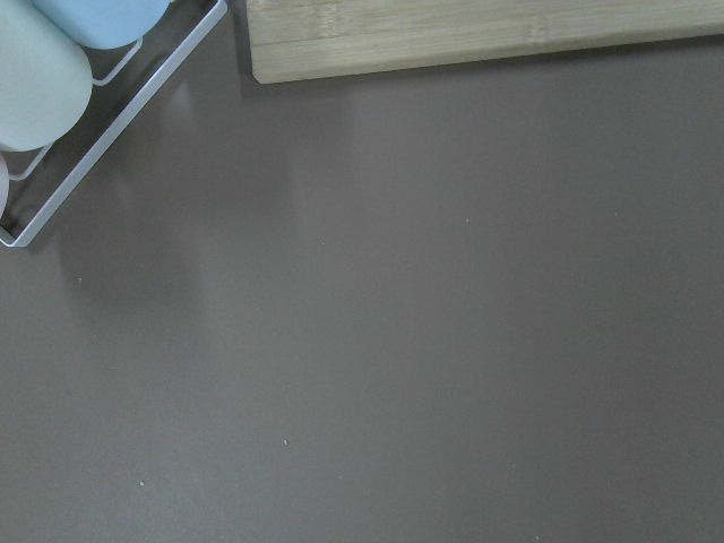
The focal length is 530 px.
the surface at (x=361, y=404) depth: 37 cm
the surface at (x=595, y=493) depth: 37 cm
the surface at (x=453, y=408) camera distance: 37 cm
the surface at (x=321, y=101) camera depth: 36 cm
camera-to-surface at (x=62, y=215) distance: 38 cm
dist the surface at (x=583, y=485) to the surface at (x=62, y=215): 42 cm
